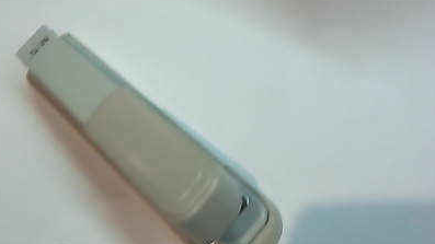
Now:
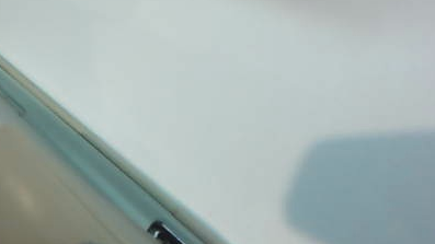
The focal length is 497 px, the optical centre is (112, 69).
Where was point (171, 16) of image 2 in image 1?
[227, 40]
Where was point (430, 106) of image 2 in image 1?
[387, 115]
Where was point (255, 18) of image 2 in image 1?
[286, 49]
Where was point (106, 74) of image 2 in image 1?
[178, 73]
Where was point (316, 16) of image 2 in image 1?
[325, 54]
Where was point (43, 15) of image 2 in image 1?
[129, 26]
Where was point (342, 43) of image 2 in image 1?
[339, 72]
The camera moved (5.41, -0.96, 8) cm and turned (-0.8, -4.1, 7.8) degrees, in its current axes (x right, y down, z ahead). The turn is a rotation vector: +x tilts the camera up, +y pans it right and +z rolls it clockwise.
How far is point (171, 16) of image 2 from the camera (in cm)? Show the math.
Same point in image 1: (227, 40)
Lens distortion: small
With the camera's turn undone = (227, 40) rotated by (0.8, 4.1, -7.8) degrees = (260, 14)
Shift in x = 260 - 171 = 89 px
Pixels from centre = 260 - 112 = 148 px
Depth = (focal length × move right - pixels from centre × move ahead) / shift = (497 × 5.41 - 148 × 8) / 89 = (2688.77 - 1184) / 89 = 1504.77 / 89 = 16.9 cm
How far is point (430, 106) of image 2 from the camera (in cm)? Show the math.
Same point in image 1: (387, 115)
Lens distortion: small
With the camera's turn undone = (387, 115) rotated by (0.8, 4.1, -7.8) degrees = (439, 68)
Shift in y = 68 - 106 = -38 px
Pixels from centre = 68 - 69 = -1 px
Depth = (focal length × move down - pixels from centre × move ahead) / shift = (497 × (-0.96) - (-1) × 8) / (-38) = (-477.12 - (-8)) / (-38) = -469.12 / (-38) = 12.3 cm
